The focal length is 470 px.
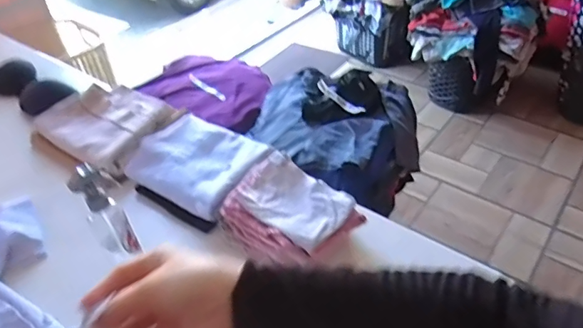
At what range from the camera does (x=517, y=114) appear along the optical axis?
222.9cm

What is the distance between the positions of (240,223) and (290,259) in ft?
0.345

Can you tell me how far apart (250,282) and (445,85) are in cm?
207.8

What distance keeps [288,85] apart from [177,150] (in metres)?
0.545

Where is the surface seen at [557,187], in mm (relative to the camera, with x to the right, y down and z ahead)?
(1093, 95, 1823)

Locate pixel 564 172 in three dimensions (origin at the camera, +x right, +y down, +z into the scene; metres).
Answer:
(1.154, 0.034, 1.875)

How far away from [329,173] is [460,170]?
3.391ft

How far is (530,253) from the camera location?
1.554m

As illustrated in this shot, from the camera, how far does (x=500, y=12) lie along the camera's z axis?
186.4 cm

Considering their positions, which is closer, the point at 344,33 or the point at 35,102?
the point at 35,102

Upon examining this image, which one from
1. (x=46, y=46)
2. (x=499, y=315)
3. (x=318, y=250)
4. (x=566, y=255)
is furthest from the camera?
(x=46, y=46)

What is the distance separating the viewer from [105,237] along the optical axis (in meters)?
0.717

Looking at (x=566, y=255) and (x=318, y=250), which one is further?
(x=566, y=255)

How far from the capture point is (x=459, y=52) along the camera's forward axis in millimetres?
1934

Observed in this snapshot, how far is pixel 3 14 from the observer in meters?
1.676

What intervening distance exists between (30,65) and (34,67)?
0.013 meters

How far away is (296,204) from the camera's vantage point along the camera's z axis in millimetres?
758

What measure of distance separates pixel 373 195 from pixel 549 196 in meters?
1.099

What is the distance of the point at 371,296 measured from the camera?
1.014ft

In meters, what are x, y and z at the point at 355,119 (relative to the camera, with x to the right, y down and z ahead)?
(0.156, -0.107, 1.120)

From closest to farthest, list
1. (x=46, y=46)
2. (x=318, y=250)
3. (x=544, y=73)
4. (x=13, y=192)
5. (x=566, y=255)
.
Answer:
(x=318, y=250) → (x=13, y=192) → (x=566, y=255) → (x=46, y=46) → (x=544, y=73)

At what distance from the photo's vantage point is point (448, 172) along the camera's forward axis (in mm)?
1902

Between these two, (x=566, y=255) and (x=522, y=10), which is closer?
(x=566, y=255)
